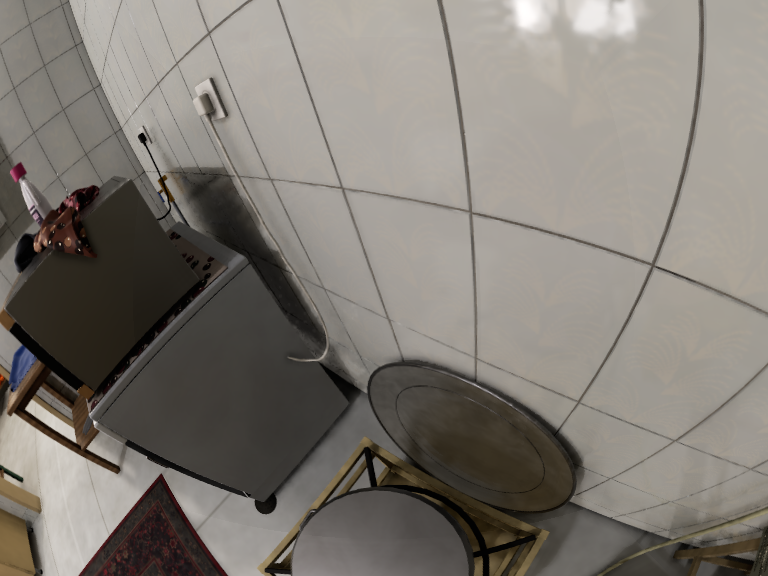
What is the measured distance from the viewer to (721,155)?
0.120 m

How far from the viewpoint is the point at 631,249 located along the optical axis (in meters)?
0.228

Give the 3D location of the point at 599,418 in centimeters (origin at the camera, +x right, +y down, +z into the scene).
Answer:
(35.9, 21.7, 41.8)

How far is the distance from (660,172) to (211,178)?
0.915 metres

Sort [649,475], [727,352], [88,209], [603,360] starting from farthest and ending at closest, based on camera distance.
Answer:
1. [88,209]
2. [649,475]
3. [603,360]
4. [727,352]

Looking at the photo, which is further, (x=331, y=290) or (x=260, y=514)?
(x=260, y=514)

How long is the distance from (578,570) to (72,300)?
1.562 meters

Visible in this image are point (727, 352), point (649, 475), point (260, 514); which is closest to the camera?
point (727, 352)

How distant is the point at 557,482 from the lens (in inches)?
23.55

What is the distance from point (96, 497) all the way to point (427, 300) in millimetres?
2271

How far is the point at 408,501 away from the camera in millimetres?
513

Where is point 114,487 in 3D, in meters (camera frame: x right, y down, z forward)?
(-1.560, 1.155, 1.118)

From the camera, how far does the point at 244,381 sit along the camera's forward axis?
0.813 metres

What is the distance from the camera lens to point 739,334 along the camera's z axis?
0.570ft

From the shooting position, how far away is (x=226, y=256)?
0.734m

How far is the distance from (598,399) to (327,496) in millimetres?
634

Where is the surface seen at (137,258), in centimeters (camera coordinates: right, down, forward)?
(-50.6, -6.1, 51.9)

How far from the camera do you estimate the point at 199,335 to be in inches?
26.22

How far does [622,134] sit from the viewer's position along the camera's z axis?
0.173m

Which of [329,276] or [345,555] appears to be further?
[329,276]

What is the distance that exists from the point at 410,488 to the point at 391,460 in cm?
9.1

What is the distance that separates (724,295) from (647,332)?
0.103 meters

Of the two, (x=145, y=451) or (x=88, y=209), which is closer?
(x=88, y=209)
